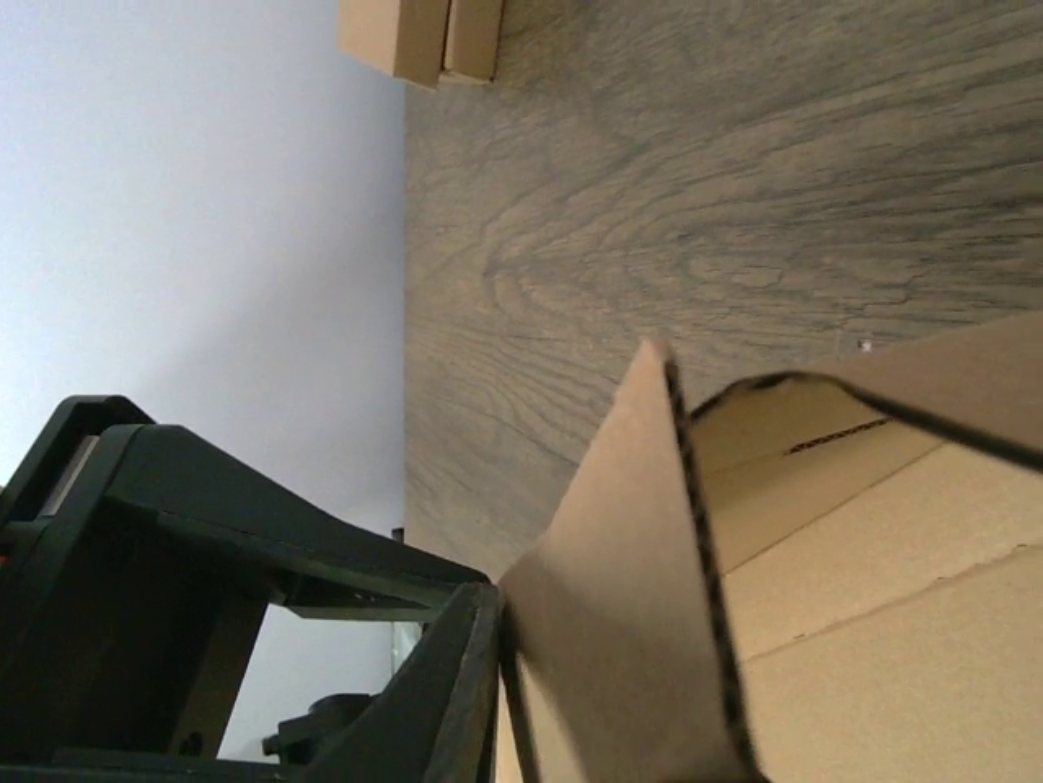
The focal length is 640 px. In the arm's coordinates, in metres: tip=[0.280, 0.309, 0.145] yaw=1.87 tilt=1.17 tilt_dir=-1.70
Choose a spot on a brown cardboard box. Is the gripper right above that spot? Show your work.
Brown cardboard box: at (897, 566)
Spot straight below the gripper: (1028, 528)
Offset right in the picture ≈ -0.033 m
Offset up in the picture ≈ -0.018 m
Picture right, in the arm's axes = (cos(yaw), sin(yaw)) = (cos(1.87), sin(1.87)) = (-0.295, 0.956)
Picture up, in the arm's axes = (-sin(yaw), cos(yaw)) = (-0.956, -0.295)
Move = offset right × picture right + offset up × picture up = -0.033 × (-0.295, 0.956) + (-0.018) × (-0.956, -0.295) = (0.027, -0.026) m
Target = tip + move = (0.280, 0.309) + (0.027, -0.026) = (0.307, 0.283) m
Length of the move = √(0.027² + (-0.026)²) = 0.037 m
Lined up (within 0.02 m)? 0.037 ≥ 0.02, so no
